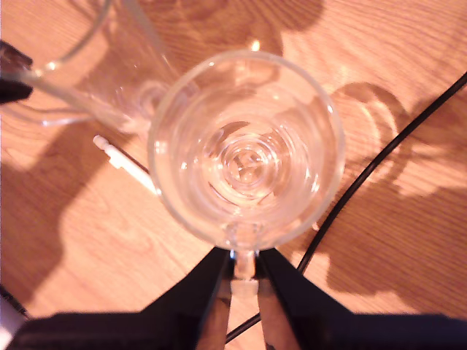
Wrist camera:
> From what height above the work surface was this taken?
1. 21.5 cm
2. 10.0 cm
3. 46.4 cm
1. 21.5 cm
